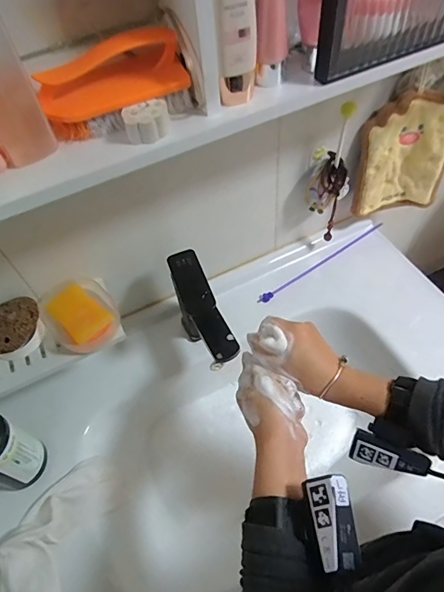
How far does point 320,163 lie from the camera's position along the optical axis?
2.107 feet

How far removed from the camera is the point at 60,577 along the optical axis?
509 mm

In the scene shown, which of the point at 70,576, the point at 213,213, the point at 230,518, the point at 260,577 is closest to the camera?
the point at 260,577

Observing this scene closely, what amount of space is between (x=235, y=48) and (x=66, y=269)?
398mm

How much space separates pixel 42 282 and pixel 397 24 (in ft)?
1.763

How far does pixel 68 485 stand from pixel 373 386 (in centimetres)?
44.4

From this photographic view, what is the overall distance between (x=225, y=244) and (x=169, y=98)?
0.355 m

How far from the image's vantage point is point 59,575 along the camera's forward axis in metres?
0.510

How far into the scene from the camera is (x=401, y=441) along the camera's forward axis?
0.381 metres

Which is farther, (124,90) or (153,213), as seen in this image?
(153,213)

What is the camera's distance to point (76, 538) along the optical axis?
0.539 meters

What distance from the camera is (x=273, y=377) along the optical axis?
0.443m

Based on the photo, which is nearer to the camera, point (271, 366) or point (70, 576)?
point (271, 366)

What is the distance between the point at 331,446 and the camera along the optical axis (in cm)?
66.5

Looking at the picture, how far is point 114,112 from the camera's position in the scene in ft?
1.259

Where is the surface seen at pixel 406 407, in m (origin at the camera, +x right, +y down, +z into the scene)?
(0.172, 0.104, 0.381)

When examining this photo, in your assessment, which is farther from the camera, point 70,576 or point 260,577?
point 70,576

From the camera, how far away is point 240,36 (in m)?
0.355

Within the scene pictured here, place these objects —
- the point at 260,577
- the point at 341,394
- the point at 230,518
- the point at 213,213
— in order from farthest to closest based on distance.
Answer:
the point at 213,213, the point at 230,518, the point at 341,394, the point at 260,577

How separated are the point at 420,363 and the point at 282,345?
0.339m

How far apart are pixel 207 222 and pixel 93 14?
372mm

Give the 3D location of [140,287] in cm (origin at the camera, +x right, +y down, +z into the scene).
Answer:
(-13.7, -1.5, 68.8)

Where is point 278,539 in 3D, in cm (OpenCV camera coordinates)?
(4.5, 19.3, 32.5)
